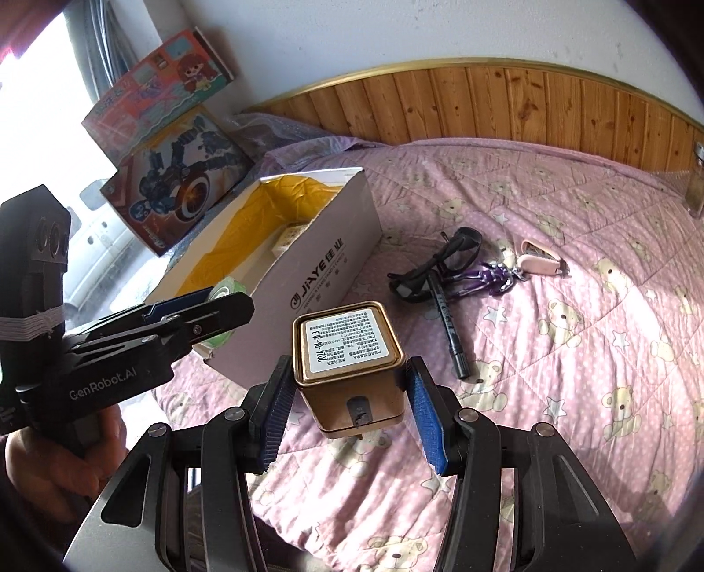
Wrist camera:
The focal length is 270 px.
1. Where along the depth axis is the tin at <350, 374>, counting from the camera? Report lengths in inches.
4.0 in
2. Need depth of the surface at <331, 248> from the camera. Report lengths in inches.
12.8 in
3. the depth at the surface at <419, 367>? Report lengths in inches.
4.1 in
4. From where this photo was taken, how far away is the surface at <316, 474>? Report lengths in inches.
8.4 in
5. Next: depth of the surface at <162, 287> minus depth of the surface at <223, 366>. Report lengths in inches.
4.7 in
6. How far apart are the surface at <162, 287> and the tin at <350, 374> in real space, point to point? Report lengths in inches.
14.7 in
